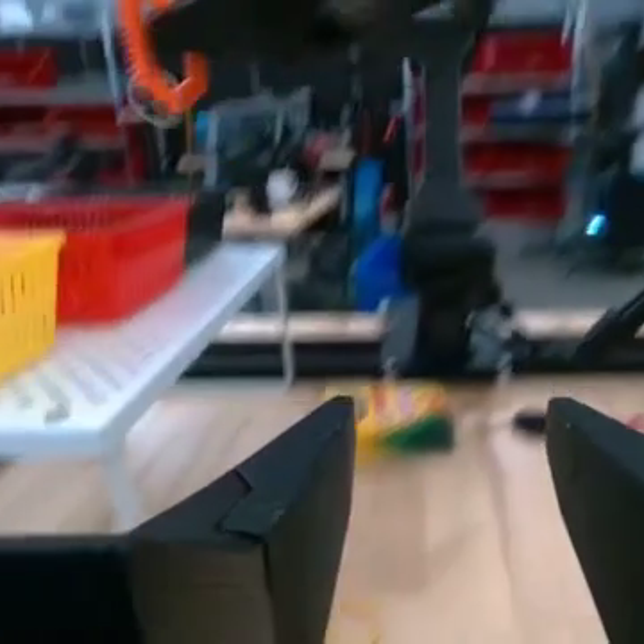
In the wrist camera image, what side-to-side and up-down translation aligns the tool tip with the orange coil (cm)?
13.4 left / 8.0 up
what's the side-to-side gap from the fingers to the red basket seen at <124, 247>
[cm]
16.6 left
In the direction the gripper is pointing, how far off is the red basket seen at <124, 247> (cm)? Just the number.
22.1
The orange coil: still ahead of the fingertips after they advance 13 centimetres in the direction they face? Write 1 for yes and 0 for no.
1
